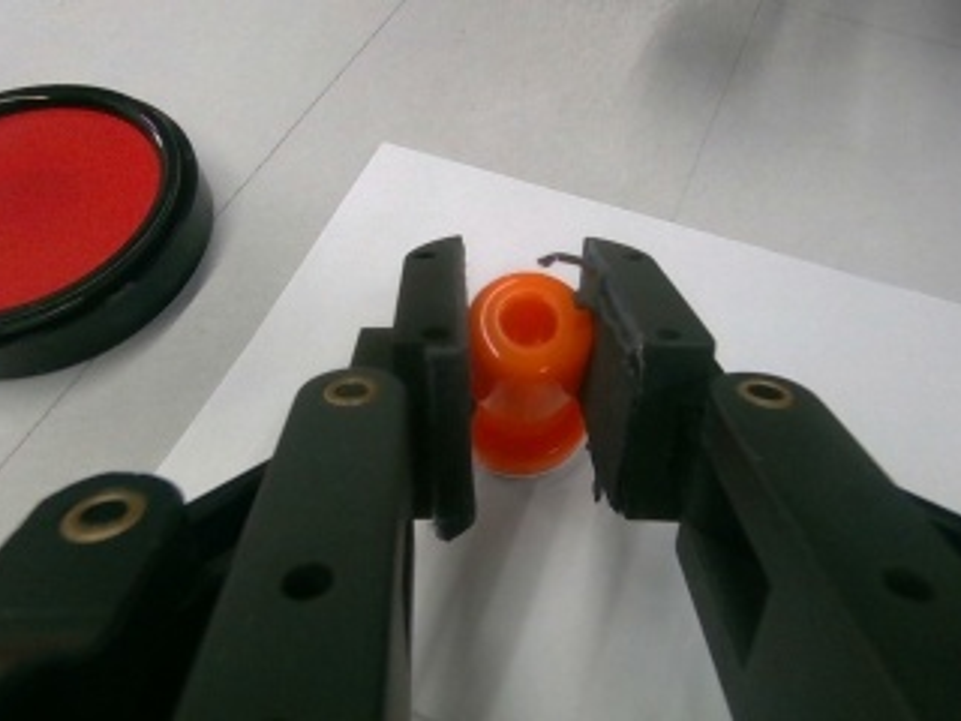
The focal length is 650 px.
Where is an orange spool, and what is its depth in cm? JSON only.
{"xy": [527, 322], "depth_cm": 9.9}
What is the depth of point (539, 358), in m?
0.094
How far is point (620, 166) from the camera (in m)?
0.150
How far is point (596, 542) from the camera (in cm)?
10.6
